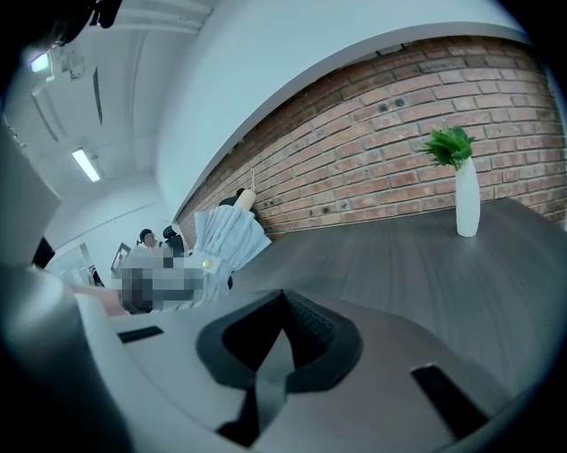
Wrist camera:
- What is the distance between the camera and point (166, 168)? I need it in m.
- The depth is 1.786 meters.
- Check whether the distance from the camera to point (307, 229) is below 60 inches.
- Yes
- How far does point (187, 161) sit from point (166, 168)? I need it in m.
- approx 1.204 meters
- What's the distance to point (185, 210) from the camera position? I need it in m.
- Roughly 2.254 meters.
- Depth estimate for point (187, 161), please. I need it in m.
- Approximately 1.169 meters.
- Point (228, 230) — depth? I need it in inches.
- About 6.8 inches from the camera.
